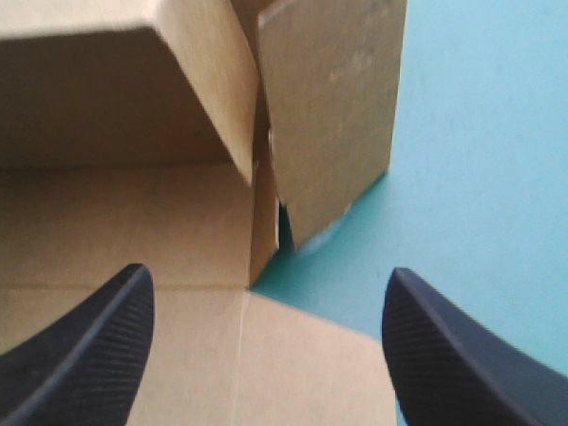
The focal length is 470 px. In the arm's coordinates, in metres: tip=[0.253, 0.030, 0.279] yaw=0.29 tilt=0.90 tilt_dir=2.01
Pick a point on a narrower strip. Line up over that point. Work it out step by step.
Narrower strip: at (331, 103)
Where the gripper would land: (320, 388)
Error right in the picture ≈ 0.020 m
Error up in the picture ≈ 0.122 m
Picture right, in the arm's axes = (cos(yaw), sin(yaw)) = (cos(0.29), sin(0.29)) = (0.958, 0.286)
Picture up, in the arm's axes = (-sin(yaw), cos(yaw)) = (-0.286, 0.958)
Move = error right × picture right + error up × picture up = 0.020 × (0.958, 0.286) + 0.122 × (-0.286, 0.958) = (-0.016, 0.123) m
Goal = tip + move = (0.253, 0.030) + (-0.016, 0.123) = (0.237, 0.153) m
Length of the move = √((-0.016)² + 0.123²) = 0.124 m
Lined up to begin with (within 0.02 m)? 0.124 ≥ 0.02, so no
